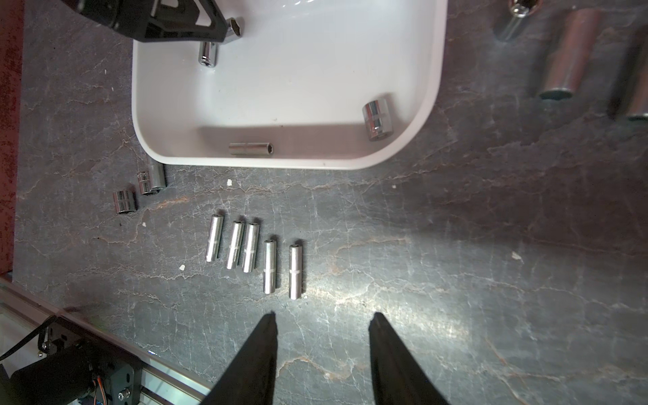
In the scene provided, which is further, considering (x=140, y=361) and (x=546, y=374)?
(x=140, y=361)

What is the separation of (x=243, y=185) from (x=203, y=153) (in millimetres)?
51

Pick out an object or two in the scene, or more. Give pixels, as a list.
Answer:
- box (280,163)

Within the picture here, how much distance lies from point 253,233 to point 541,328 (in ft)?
0.78

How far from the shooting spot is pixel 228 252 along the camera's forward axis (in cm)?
23.6

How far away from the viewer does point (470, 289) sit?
0.568 ft

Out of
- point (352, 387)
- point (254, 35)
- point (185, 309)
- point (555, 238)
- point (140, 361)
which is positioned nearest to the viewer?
point (555, 238)

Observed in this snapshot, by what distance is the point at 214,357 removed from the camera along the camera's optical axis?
0.839ft

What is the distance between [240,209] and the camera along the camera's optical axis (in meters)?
0.24

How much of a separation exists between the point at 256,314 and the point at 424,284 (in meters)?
0.17

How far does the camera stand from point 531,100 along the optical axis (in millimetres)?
160

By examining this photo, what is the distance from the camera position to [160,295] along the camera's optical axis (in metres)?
0.28

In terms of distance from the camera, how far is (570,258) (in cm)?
15.4

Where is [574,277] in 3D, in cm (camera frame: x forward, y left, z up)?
(15.3, -17.2, -4.9)

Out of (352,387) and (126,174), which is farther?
(126,174)

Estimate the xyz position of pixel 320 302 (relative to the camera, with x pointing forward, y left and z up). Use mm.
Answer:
(214, 0, -90)

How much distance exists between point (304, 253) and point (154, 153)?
154 mm

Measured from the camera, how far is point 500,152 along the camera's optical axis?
0.17 metres
